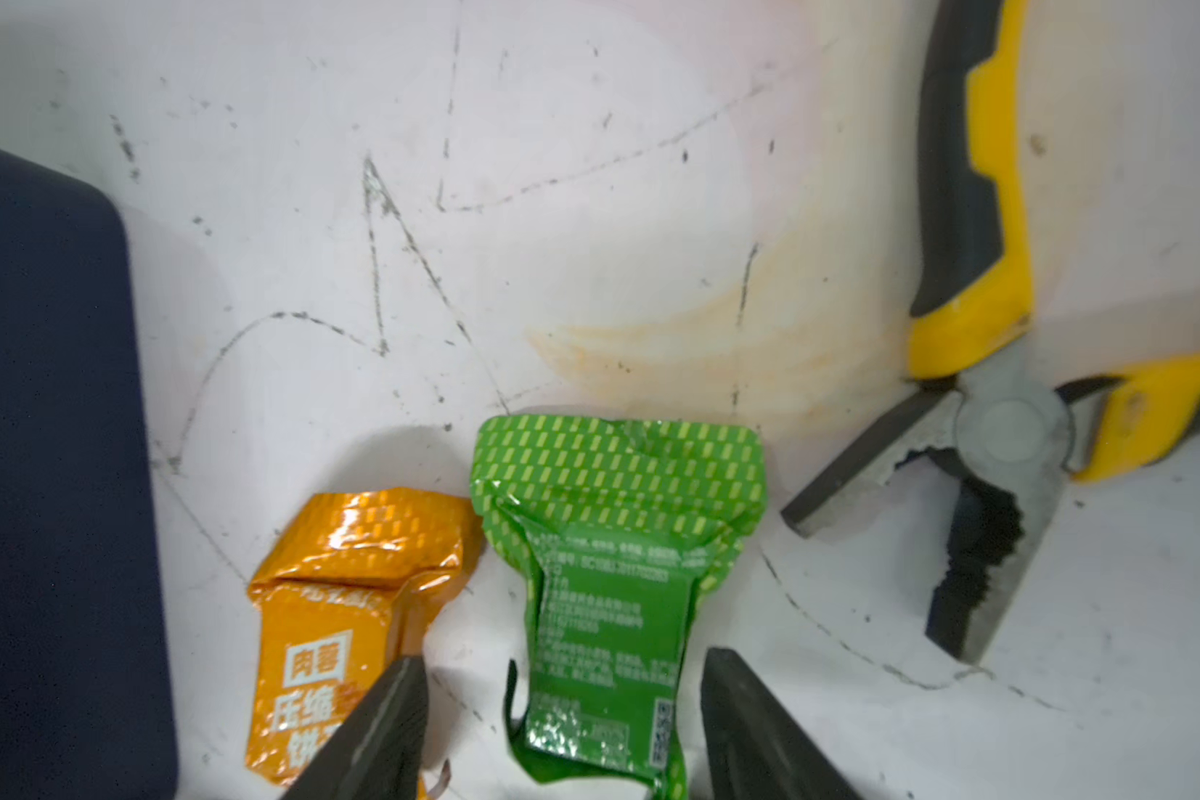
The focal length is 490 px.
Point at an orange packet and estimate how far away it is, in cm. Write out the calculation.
Location: (350, 587)
Endpoints: (249, 737), (423, 491)
Apparent size = √((423 − 249)² + (737 − 491)²) = 301 px
Real size ≈ 6.8 cm
Depth = focal length × real size ÷ apparent size = 490 × 6.8 ÷ 301 = 11.1 cm
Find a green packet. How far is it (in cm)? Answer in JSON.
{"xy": [621, 509], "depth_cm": 11.6}
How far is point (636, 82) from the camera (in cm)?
12.2
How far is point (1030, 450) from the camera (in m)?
0.094
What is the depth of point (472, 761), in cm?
12.9
